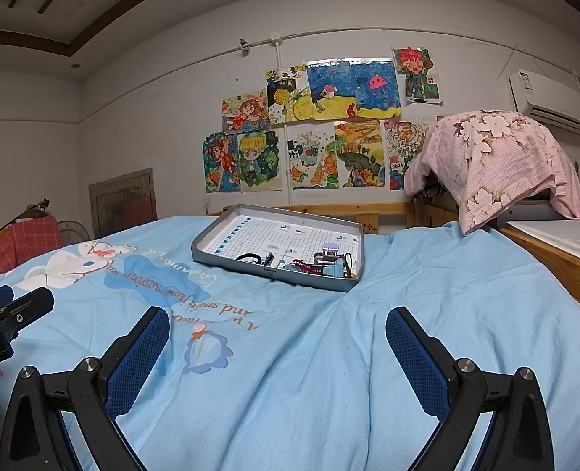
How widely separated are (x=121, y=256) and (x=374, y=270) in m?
0.518

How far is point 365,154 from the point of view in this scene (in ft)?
4.298

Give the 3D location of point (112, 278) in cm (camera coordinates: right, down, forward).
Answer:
(-30.7, 7.5, 37.1)

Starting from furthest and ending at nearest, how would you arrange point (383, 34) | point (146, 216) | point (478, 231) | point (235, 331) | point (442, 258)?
point (146, 216), point (383, 34), point (478, 231), point (442, 258), point (235, 331)

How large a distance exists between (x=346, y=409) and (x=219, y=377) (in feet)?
0.367

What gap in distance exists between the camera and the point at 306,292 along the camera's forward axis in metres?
0.432

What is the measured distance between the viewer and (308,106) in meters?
1.325

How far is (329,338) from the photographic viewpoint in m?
0.281

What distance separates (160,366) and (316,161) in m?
1.310

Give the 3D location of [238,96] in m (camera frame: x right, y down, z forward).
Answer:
(-0.303, -0.855, 1.409)

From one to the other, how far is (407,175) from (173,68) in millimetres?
1732

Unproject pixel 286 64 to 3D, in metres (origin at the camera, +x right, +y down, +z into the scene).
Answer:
(-0.007, -1.011, 1.300)

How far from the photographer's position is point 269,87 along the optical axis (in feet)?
4.437

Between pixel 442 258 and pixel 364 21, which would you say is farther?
pixel 364 21

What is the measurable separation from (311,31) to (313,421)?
1.737 metres

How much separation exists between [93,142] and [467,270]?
9.050 ft

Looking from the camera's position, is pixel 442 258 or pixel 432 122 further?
pixel 432 122

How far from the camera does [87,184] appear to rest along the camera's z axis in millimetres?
1923

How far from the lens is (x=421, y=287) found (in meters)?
0.339

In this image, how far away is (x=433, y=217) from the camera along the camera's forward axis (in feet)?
3.563

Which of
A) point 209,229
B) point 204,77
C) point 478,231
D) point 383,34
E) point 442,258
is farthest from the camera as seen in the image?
point 204,77

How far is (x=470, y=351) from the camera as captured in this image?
18.7cm

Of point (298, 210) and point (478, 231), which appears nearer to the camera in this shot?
point (478, 231)
